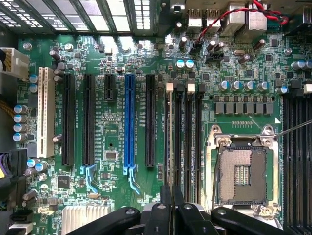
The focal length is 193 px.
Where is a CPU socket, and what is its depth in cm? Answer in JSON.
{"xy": [242, 174], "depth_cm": 19.7}
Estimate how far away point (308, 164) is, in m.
0.20
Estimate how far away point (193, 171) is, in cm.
19.5
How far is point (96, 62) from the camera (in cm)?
19.7
